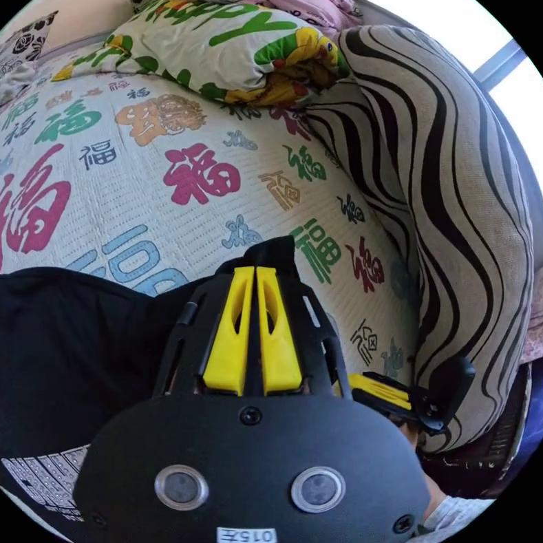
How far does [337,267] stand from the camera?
0.299 meters

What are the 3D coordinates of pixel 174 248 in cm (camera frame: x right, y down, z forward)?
(-10.5, -2.4, 19.1)

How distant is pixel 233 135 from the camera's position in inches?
11.15

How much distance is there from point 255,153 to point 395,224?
1.115 feet

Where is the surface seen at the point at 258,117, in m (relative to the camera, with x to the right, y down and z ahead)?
(-0.023, -0.330, 0.333)

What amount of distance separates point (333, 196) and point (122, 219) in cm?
35.5

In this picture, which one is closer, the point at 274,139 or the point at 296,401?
the point at 296,401

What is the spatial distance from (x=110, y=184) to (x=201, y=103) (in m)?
0.260

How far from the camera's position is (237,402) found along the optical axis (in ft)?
0.164

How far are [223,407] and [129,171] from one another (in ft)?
0.903

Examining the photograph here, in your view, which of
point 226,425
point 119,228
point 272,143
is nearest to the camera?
point 226,425

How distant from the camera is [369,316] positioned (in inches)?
12.03

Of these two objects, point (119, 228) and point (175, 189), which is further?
point (175, 189)

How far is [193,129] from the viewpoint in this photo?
0.250m

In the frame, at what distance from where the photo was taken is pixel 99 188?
162mm

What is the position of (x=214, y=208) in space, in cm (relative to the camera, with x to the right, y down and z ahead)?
(-7.1, -7.9, 22.7)

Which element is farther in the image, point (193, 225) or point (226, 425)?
point (193, 225)

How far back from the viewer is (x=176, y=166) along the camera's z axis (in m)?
0.218

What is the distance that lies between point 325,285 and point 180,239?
0.205 m

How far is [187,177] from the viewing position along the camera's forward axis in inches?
8.72

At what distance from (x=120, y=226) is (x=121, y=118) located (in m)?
0.227

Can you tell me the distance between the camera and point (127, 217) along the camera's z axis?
17.3cm

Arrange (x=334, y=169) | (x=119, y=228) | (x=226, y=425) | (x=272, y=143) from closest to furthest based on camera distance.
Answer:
(x=226, y=425) < (x=119, y=228) < (x=272, y=143) < (x=334, y=169)
